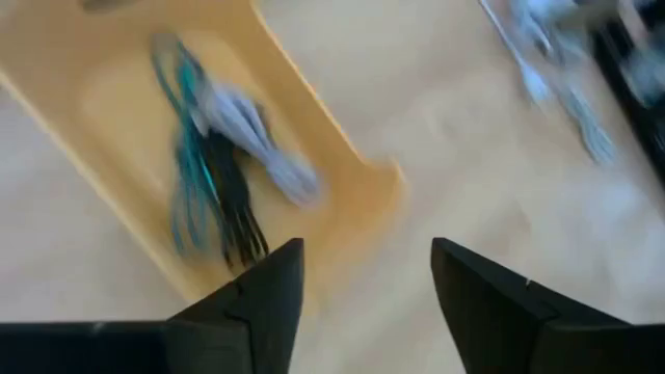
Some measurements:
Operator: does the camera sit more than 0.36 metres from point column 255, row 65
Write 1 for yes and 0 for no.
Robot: 0
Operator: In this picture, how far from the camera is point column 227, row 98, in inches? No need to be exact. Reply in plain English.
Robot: Seen from the camera, point column 227, row 98 lies at a depth of 9 inches.
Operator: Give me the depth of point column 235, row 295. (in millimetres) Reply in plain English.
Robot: Looking through the camera, point column 235, row 295 is about 68 millimetres away.
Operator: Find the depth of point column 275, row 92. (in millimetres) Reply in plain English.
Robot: The z-distance from the camera to point column 275, row 92 is 260 millimetres.
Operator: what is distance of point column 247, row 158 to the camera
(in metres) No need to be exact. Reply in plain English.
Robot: Relative to the camera, point column 247, row 158 sits at a depth of 0.24 metres.
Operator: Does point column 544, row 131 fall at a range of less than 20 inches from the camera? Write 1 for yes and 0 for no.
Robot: 1
